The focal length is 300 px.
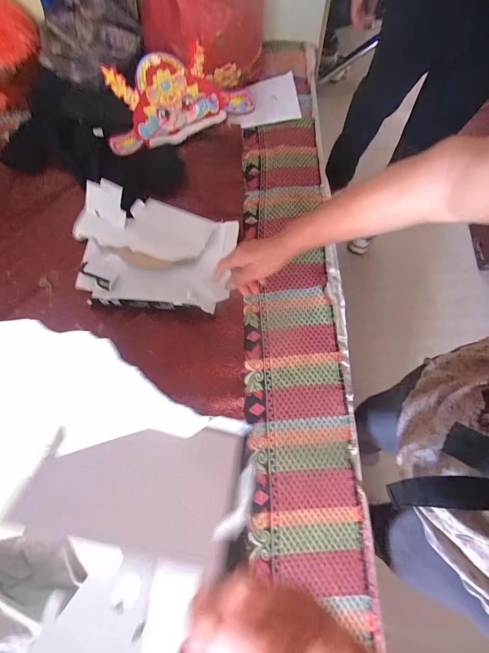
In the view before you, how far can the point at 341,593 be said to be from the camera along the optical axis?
0.54 metres

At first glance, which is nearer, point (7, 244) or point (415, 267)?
point (7, 244)

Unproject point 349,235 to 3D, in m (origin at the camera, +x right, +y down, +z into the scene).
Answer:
(0.135, -0.117, 0.386)

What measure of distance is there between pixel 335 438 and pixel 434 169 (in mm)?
505

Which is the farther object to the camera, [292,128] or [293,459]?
[292,128]

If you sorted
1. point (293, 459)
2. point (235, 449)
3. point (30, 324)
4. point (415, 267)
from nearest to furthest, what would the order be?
point (235, 449) → point (30, 324) → point (293, 459) → point (415, 267)

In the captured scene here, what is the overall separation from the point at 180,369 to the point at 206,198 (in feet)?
1.53

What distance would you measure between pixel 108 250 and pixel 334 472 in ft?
2.43

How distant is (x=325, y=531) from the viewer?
0.57 metres

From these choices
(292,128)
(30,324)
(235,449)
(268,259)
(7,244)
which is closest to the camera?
(235,449)

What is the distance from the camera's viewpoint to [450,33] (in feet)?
3.23

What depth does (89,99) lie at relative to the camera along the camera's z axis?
0.91 m

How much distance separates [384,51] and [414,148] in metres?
0.41

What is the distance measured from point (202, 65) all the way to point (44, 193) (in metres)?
0.55

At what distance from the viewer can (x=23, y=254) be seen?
0.80 metres

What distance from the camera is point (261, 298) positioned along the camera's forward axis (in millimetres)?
734

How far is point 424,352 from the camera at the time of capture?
125.2cm

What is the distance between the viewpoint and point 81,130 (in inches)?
38.15

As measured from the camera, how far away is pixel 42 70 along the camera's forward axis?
2.854 ft

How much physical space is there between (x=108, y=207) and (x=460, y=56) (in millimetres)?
1322

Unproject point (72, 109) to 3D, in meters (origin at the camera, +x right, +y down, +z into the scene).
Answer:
(-0.530, -0.669, 0.933)

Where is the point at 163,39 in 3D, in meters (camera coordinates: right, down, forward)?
(-0.233, -0.825, 0.869)

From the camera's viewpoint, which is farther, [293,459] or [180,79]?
[180,79]
